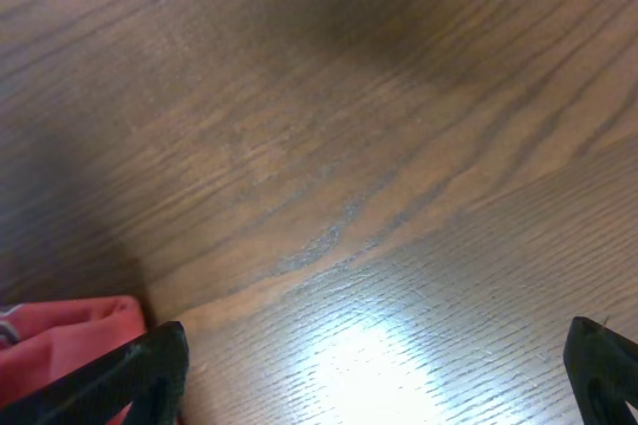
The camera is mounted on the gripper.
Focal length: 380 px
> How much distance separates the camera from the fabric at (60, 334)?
~0.224 m
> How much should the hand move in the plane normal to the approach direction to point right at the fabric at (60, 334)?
Left: 0.185 m, then down: 0.088 m
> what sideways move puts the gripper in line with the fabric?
Left: 0.185 m
